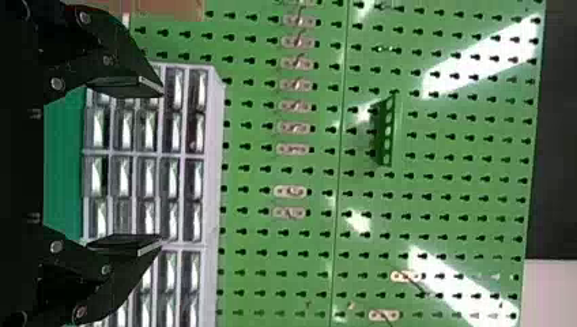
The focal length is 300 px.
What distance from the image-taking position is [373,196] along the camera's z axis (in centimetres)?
69.8

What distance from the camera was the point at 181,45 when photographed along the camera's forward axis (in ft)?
2.15

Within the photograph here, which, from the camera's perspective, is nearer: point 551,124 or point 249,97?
point 249,97

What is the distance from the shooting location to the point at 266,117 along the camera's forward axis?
0.67 metres

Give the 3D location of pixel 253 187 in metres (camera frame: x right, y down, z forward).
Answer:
(-0.083, 0.049, 0.680)

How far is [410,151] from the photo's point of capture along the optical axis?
27.51 inches

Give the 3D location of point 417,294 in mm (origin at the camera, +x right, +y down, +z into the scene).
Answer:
(315, 319, 724)

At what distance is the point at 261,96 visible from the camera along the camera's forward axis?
672 mm

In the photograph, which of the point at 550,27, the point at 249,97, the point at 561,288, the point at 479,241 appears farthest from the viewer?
the point at 550,27

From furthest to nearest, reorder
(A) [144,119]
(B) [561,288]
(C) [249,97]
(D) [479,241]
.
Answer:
(B) [561,288]
(D) [479,241]
(C) [249,97]
(A) [144,119]

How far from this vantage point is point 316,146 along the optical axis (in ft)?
2.24

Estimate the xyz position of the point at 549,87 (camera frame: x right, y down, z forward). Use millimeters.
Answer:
(1313, -397, 1472)

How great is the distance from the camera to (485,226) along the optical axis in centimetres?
72.1

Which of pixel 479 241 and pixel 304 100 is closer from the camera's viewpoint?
pixel 304 100

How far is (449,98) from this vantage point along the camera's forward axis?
0.70m

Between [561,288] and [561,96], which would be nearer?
[561,288]

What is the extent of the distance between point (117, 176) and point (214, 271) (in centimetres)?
28.7

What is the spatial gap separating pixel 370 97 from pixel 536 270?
104.1 centimetres

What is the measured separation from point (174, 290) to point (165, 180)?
199 millimetres

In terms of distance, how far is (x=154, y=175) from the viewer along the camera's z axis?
0.52 metres

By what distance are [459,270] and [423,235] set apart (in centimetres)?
12.8

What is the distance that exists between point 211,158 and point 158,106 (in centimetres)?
13.1

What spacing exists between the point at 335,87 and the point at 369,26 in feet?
0.53
